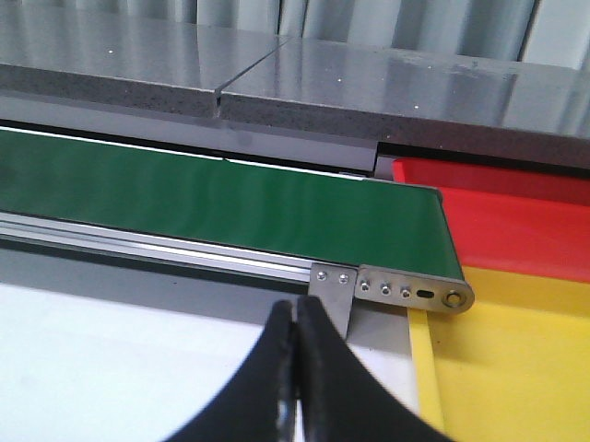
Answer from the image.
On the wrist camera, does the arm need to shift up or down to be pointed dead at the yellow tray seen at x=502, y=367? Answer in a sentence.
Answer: To face the yellow tray head-on, the arm should shift in its camera frame down.
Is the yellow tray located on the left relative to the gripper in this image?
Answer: No.
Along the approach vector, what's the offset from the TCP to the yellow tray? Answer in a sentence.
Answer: The fingertips would come level with the yellow tray after a forward move of 17.8 centimeters.
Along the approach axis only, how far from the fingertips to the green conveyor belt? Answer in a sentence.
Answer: Depth-wise, along the approach, the green conveyor belt lies in front of the fingers by 26.8 centimeters.
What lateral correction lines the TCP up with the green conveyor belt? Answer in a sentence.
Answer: Seen from the wrist camera, the green conveyor belt is offset from the fingertips by 6.5 centimeters left.
